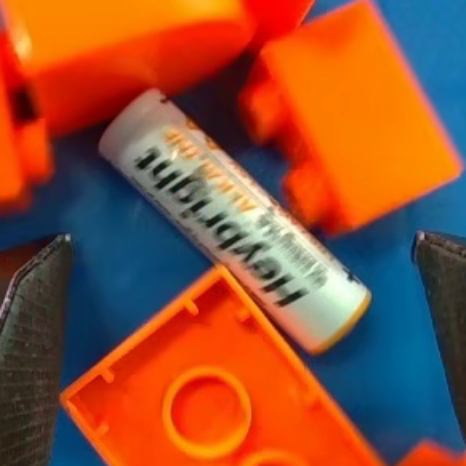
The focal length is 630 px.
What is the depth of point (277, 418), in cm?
10.4
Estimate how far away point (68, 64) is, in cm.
9.0
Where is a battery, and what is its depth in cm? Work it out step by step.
Location: (233, 216)
Endpoints: (122, 113), (348, 331)
Apparent size = sqrt((348 - 122)^2 + (331 - 113)^2) = 314 px
True size: about 5.5 cm
Distance from the camera = focal length * true size / apparent size = 630 * 5.5 / 314 = 11.0 cm
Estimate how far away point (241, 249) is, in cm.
11.0
